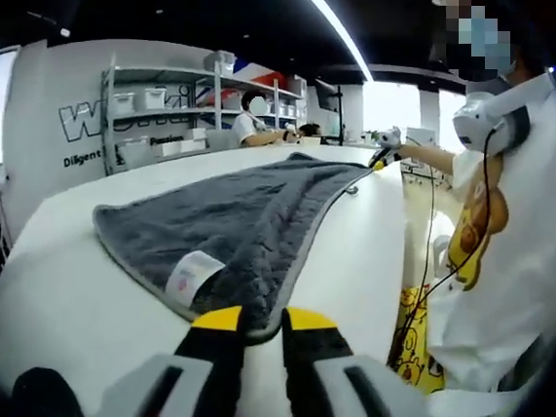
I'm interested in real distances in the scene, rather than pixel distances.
[request] What's the straight distance from the spot at [347, 309] over to the spot at [137, 233]? Reply in plain English.
[reply] Best guess: 0.24 m.
[request] What's the straight distance from the spot at [295, 238] over to the spot at [211, 120]? Reply in plain English.
[reply] Best guess: 3.30 m.
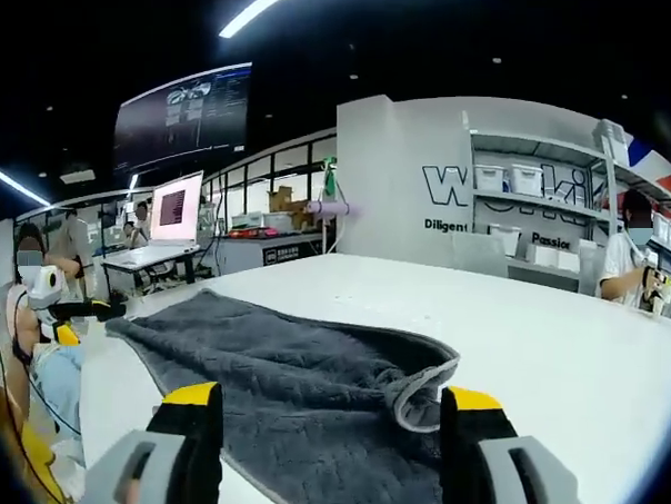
[request] What's the straight distance from the spot at [502, 148] over to the spot at [211, 210]? Reply in plain English.
[reply] Best guess: 4.59 m.
[request] What's the straight distance from the spot at [321, 434] over to the spot at [491, 223]? Reply in plain English.
[reply] Best guess: 2.55 m.
